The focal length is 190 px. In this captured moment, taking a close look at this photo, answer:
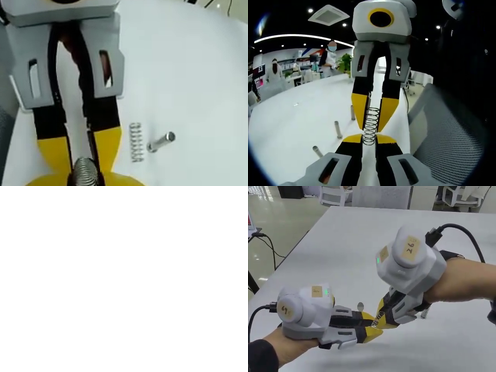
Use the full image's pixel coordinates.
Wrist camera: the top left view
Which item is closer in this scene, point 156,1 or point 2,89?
point 2,89

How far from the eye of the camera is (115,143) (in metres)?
0.137

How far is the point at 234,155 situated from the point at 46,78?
310 mm

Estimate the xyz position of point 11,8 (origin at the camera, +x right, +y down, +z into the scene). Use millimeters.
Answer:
(-59, -47, 84)

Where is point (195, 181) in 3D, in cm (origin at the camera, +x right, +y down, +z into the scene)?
(10.8, 12.3, 24.0)

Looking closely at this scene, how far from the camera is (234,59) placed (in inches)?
15.08

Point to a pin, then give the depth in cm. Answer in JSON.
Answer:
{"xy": [161, 141], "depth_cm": 21.4}

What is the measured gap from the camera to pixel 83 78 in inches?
5.75

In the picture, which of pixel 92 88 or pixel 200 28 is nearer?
pixel 92 88

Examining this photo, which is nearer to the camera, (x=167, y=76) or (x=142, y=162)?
(x=142, y=162)

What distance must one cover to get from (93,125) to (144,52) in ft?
0.733

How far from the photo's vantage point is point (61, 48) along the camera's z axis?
0.979ft

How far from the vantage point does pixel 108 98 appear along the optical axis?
13.7 cm

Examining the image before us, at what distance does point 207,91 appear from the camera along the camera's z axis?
1.044 ft

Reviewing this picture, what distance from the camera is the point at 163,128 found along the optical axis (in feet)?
0.880

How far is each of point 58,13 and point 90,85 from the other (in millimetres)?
55

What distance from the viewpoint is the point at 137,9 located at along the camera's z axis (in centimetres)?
38.7

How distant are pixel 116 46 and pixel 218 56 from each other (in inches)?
12.56
